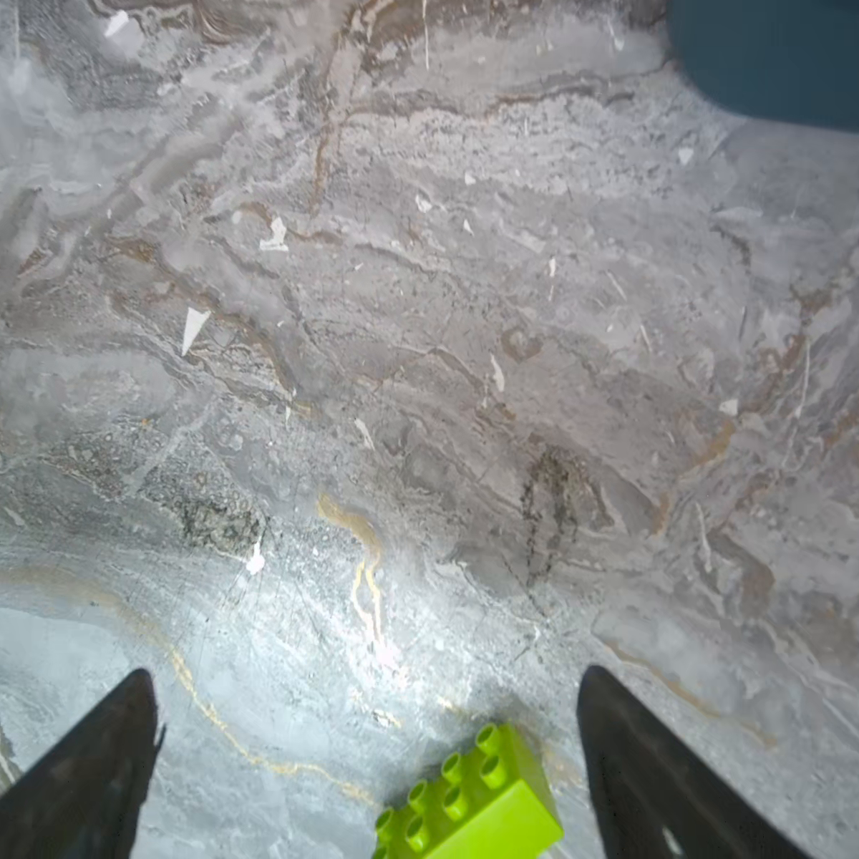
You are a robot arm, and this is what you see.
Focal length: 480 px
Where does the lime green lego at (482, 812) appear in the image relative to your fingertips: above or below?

Below.

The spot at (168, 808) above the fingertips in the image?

No.

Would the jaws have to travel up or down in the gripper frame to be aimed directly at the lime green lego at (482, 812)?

Down.

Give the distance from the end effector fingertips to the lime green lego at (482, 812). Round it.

Approx. 9cm.

